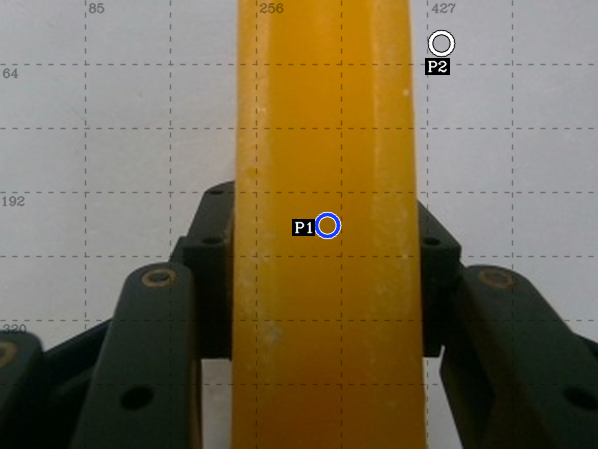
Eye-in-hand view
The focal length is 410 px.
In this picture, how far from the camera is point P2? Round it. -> roughly 15 cm
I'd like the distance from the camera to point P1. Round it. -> roughly 7 cm
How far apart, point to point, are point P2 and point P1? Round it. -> roughly 11 cm
